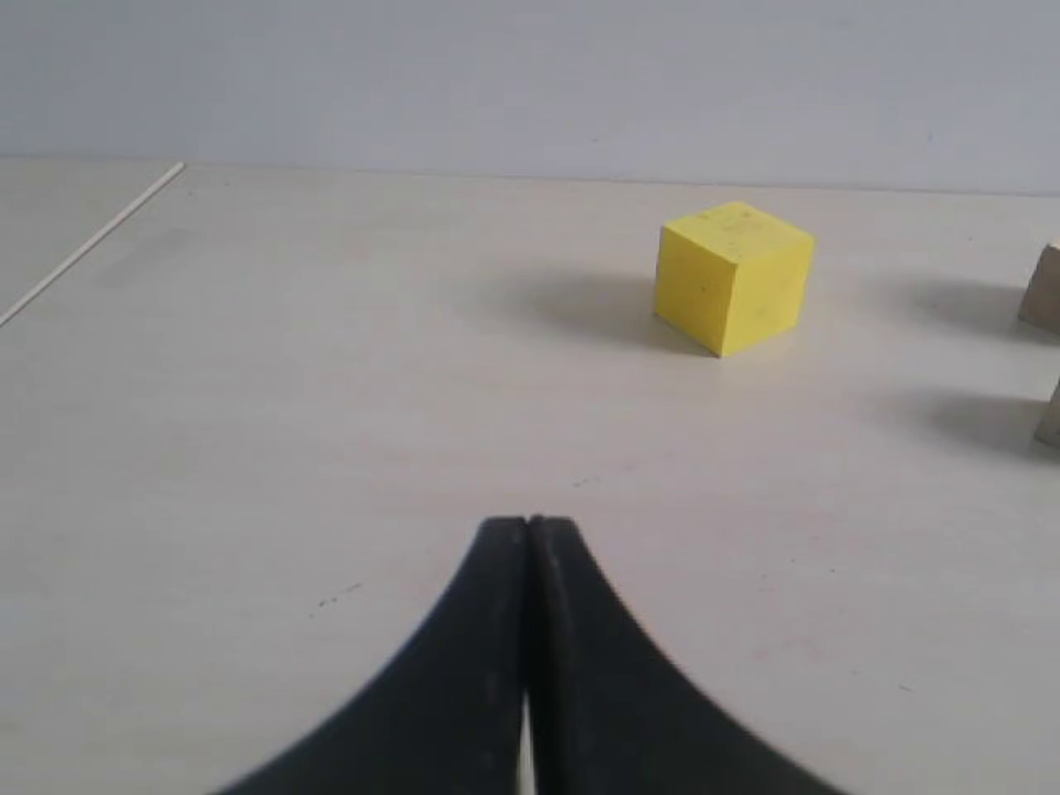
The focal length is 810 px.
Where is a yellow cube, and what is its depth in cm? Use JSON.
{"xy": [734, 275], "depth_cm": 42.6}
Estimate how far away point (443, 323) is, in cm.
48.7
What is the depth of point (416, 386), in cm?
43.7
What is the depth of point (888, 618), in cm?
31.5
